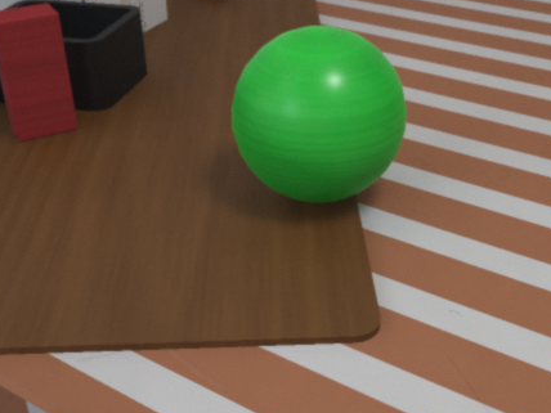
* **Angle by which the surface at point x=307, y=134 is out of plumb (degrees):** 13 deg
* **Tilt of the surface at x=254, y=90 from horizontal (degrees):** 61 deg
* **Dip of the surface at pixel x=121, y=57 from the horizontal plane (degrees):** 90 deg
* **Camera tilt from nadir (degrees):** 59 deg
